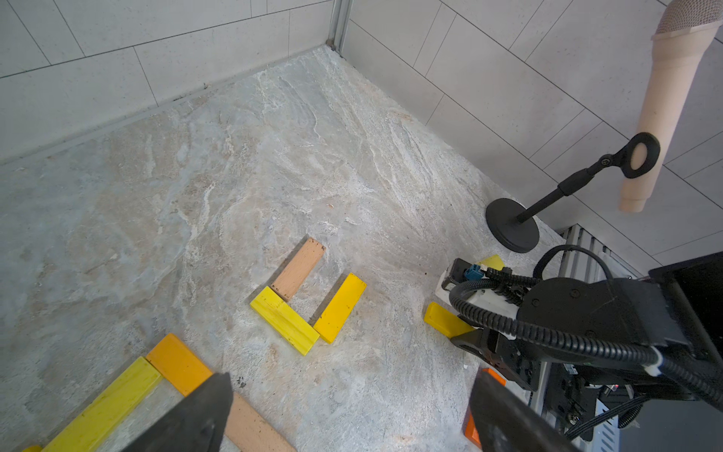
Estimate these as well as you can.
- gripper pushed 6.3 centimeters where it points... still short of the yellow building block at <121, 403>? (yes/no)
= Yes
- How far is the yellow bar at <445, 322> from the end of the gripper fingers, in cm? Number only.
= 31.7
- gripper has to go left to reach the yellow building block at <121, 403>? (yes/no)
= Yes
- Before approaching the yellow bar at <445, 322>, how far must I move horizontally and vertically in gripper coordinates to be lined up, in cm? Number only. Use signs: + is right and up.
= (13.9, -18.6)
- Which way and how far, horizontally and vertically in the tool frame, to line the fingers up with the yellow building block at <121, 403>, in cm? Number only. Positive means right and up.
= (-21.4, -14.8)
